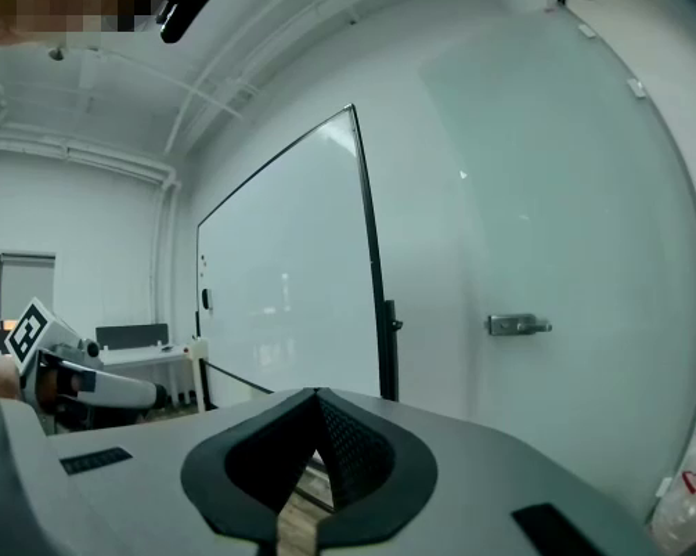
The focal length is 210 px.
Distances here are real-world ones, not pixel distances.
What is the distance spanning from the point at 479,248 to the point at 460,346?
0.388 metres

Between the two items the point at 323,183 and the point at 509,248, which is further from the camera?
the point at 509,248

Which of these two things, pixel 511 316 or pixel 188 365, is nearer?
pixel 511 316

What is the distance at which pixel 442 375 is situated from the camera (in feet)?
2.637

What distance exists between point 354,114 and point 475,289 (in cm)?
72.6

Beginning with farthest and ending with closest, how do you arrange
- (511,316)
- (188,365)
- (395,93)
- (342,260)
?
(188,365) → (395,93) → (511,316) → (342,260)

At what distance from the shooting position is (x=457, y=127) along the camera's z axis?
29.08 inches

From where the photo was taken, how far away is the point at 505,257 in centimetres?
66.5

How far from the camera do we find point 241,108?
1836 mm

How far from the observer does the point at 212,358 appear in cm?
94.6

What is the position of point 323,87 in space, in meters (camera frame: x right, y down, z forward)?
(-0.147, -1.421, 1.245)

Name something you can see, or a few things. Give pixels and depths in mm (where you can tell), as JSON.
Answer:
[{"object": "whiteboard", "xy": [285, 302], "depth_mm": 625}, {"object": "handle", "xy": [518, 325]}]

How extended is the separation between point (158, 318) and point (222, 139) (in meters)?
2.242

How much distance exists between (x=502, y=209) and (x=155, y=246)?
9.869 ft

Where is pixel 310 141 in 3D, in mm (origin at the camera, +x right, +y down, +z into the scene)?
(-111, -439, 597)

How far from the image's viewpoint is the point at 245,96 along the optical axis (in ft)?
5.772

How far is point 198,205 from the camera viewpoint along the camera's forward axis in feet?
6.795

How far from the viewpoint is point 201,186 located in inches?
82.13
